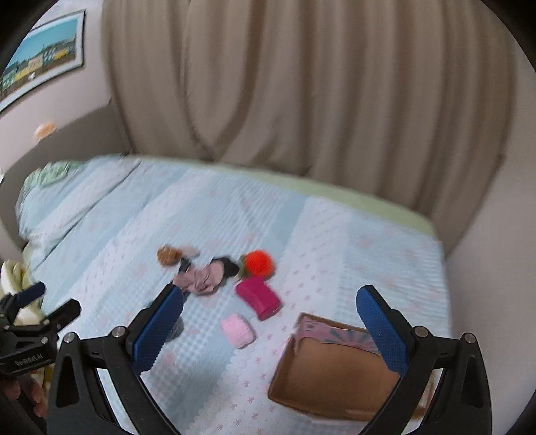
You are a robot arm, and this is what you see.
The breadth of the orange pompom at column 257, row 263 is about 7.9 cm.
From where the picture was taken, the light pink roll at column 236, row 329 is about 39.0 cm away.
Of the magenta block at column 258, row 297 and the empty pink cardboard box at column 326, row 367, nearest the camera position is the empty pink cardboard box.
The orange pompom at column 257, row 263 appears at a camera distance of 48.6 cm.
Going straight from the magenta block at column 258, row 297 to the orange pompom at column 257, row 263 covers 9.0 cm.
